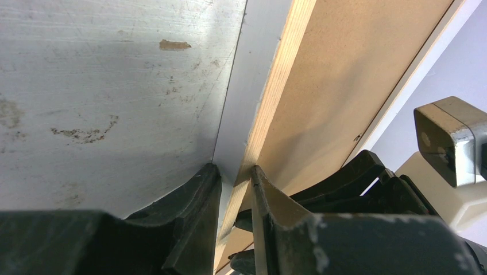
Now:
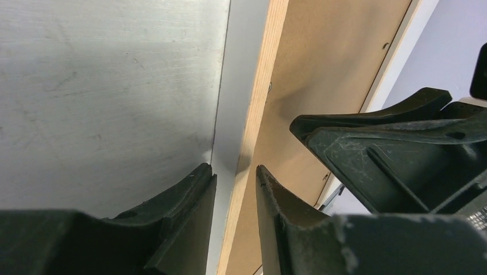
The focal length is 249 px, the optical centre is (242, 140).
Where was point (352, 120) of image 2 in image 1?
moved
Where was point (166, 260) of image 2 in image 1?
on the gripper
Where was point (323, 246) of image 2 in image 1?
on the gripper
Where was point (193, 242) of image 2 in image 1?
on the gripper
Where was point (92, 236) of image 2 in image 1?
on the gripper
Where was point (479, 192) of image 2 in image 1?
out of view
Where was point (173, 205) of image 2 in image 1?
on the gripper
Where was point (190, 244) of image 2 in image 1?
on the gripper
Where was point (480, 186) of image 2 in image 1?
out of view
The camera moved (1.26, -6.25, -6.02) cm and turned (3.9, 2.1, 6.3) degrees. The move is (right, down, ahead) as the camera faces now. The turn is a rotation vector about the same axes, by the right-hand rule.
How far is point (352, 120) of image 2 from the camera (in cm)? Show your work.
In image 1: it moved, so can't triangulate
Depth ≈ 17.1 cm
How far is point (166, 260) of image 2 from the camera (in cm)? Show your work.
In image 1: it moves with the camera, so can't triangulate
Depth ≈ 6.0 cm
